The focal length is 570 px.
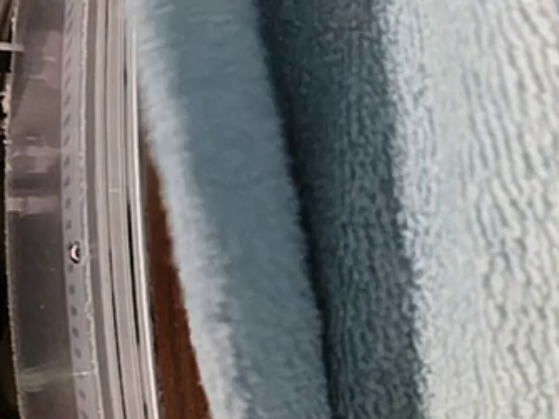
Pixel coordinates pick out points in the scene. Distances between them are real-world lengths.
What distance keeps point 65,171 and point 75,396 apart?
124 millimetres

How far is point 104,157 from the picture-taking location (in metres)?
0.228

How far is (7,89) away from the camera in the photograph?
0.671 meters

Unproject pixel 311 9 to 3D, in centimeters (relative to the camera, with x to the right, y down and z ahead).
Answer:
(0.5, -3.1, 8.3)

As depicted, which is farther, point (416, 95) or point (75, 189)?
point (75, 189)

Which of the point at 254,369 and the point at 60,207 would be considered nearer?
the point at 254,369

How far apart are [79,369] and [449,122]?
0.264 m

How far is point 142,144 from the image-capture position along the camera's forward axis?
0.626ft

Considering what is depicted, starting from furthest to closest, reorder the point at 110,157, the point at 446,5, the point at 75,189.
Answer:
the point at 75,189, the point at 110,157, the point at 446,5

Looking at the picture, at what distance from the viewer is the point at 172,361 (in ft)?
0.559

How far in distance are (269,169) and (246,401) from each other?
3.0 cm

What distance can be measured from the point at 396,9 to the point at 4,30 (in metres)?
0.823

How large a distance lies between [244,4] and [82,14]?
227 mm

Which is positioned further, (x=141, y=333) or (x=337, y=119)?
(x=141, y=333)

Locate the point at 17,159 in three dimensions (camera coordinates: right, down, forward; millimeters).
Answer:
(-262, -49, 524)

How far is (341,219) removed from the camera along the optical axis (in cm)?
7.7

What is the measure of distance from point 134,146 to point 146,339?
6.9cm

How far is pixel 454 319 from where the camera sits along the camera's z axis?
0.060m

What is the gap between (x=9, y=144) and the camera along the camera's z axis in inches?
24.82

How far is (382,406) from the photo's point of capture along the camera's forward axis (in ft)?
0.232

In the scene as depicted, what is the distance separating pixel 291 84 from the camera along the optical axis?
0.286 ft

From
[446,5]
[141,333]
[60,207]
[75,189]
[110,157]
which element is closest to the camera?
[446,5]

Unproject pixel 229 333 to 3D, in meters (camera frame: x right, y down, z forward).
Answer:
(-0.006, 0.015, 0.068)
